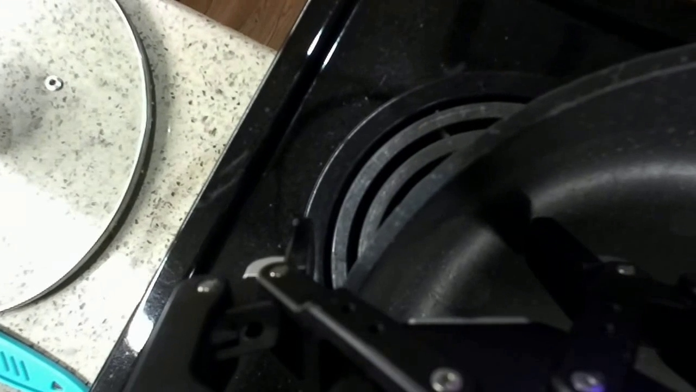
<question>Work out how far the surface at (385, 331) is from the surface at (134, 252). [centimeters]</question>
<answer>23.3 centimeters</answer>
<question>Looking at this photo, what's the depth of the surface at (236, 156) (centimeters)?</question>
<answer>20.0 centimeters</answer>
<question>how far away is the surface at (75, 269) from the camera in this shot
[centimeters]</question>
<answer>25.7 centimeters</answer>
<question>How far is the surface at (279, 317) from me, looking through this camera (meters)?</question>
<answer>0.106 meters</answer>
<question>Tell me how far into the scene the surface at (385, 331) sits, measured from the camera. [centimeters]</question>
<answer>8.4 centimeters</answer>
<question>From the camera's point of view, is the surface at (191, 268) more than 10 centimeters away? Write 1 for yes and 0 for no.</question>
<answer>1</answer>
